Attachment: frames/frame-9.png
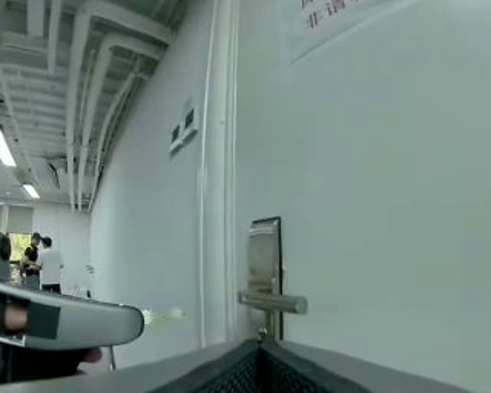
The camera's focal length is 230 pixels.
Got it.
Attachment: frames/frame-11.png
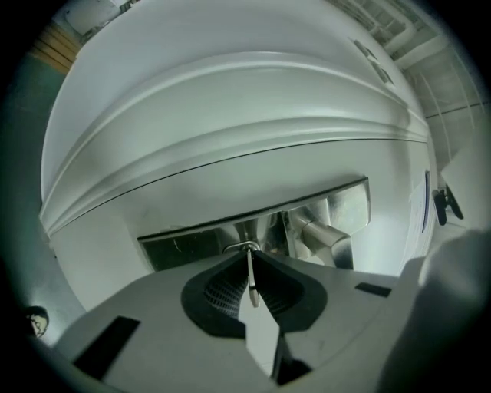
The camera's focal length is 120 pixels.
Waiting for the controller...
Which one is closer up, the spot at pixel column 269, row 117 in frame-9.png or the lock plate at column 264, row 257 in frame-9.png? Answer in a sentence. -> The lock plate at column 264, row 257 in frame-9.png is nearer the lens.
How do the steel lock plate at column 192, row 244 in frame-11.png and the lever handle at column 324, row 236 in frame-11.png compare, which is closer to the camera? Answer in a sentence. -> The lever handle is closest.
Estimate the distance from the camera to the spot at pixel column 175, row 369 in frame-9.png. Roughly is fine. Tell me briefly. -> Estimated at 3 inches.
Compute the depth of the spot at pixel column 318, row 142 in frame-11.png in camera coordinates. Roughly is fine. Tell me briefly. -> Somewhere near 5 inches.
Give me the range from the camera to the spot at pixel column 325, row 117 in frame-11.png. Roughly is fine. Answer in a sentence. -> It's about 5 inches away.
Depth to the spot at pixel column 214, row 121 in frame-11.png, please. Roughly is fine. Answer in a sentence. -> I'd estimate 4 inches.
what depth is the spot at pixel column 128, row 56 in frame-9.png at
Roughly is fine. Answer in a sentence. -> I'd estimate 54 inches.
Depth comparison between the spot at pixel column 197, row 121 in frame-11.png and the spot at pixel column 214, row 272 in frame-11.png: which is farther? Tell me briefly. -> Farther: the spot at pixel column 197, row 121 in frame-11.png
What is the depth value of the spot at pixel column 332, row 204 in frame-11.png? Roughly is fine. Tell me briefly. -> Approximately 5 inches.
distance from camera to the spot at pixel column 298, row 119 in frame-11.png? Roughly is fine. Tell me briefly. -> About 4 inches from the camera.
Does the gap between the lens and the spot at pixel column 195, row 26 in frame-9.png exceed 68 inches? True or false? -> false
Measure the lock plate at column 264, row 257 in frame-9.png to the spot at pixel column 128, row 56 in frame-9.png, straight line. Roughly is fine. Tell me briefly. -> 65 inches
